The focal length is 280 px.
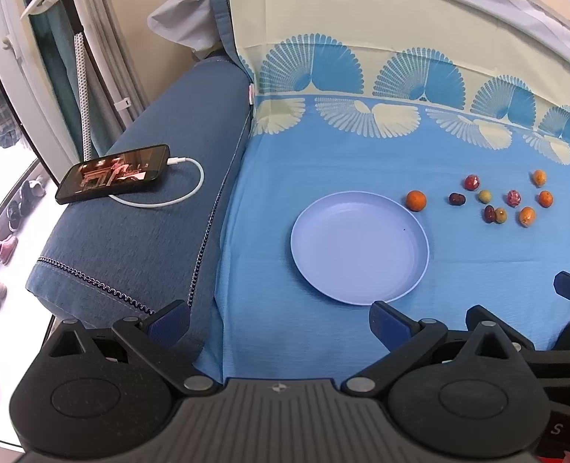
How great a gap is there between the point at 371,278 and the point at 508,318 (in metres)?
0.229

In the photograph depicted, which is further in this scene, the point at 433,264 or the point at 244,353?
the point at 433,264

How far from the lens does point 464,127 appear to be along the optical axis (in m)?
0.577

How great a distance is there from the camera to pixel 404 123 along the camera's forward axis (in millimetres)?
596

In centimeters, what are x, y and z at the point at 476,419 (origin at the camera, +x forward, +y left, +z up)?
(3.9, -4.2, -4.1)

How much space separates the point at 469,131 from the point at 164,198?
0.712m

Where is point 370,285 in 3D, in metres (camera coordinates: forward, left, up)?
(0.353, -0.114, -0.071)

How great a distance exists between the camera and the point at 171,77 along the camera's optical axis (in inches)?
32.97

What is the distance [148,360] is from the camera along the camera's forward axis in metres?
0.066

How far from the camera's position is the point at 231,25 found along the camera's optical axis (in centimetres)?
54.7

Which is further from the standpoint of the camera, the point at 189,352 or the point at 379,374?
the point at 189,352

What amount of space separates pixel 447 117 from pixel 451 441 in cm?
77.6

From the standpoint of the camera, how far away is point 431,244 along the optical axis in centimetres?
38.9

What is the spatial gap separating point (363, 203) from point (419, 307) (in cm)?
18.8

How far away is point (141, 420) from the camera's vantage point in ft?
0.137

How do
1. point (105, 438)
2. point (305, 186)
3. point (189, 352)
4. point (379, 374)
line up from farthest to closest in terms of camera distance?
point (305, 186) > point (189, 352) > point (379, 374) > point (105, 438)

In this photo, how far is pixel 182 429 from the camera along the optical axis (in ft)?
0.139

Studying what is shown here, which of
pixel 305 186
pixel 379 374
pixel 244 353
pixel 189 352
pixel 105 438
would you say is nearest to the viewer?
pixel 105 438

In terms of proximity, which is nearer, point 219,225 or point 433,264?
point 433,264

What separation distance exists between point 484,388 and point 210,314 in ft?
1.054

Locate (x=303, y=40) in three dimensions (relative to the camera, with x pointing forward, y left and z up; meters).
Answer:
(0.555, -0.046, 0.465)

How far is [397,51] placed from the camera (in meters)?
0.541

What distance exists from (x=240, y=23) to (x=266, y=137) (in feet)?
1.043
